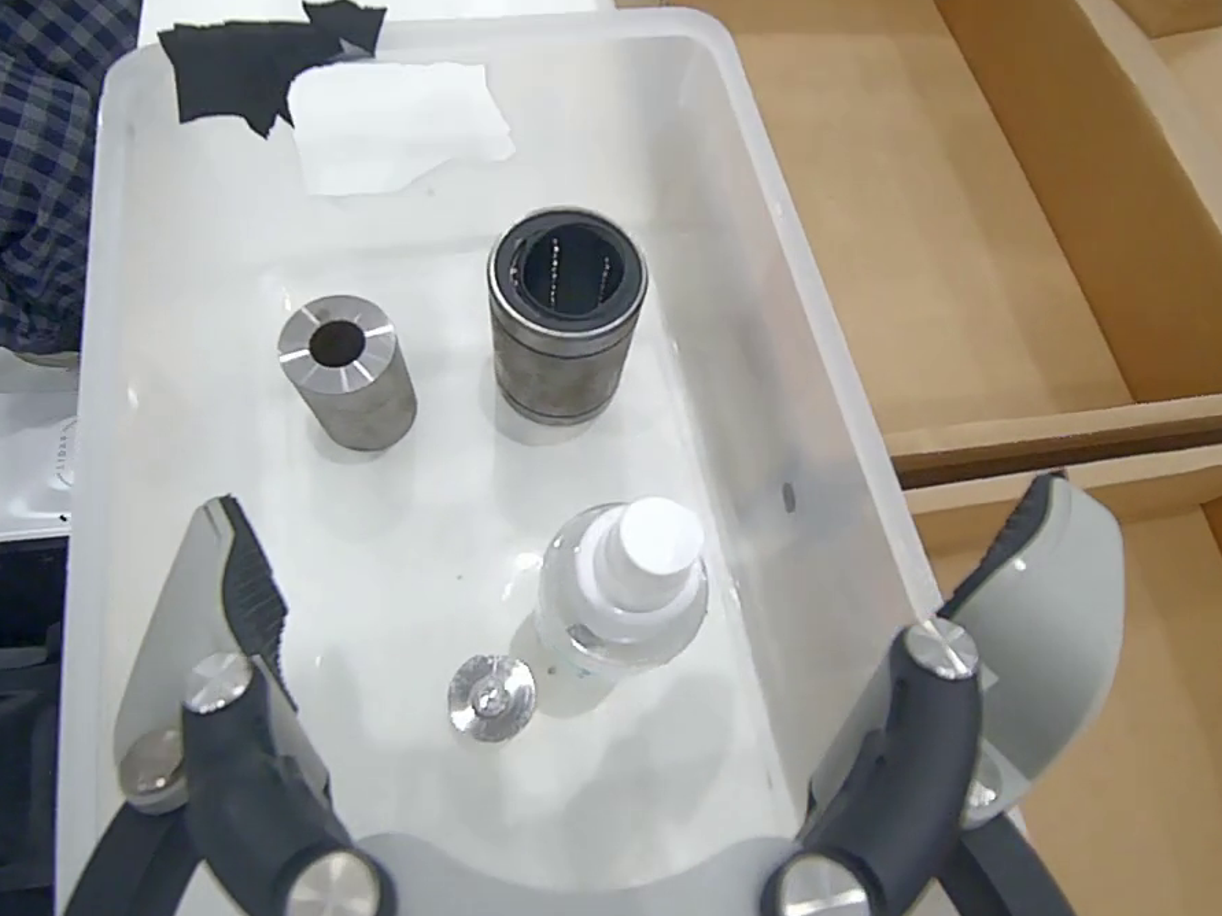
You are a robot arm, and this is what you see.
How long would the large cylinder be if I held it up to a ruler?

81 mm

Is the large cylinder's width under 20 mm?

Nope

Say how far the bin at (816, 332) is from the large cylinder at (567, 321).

75 mm

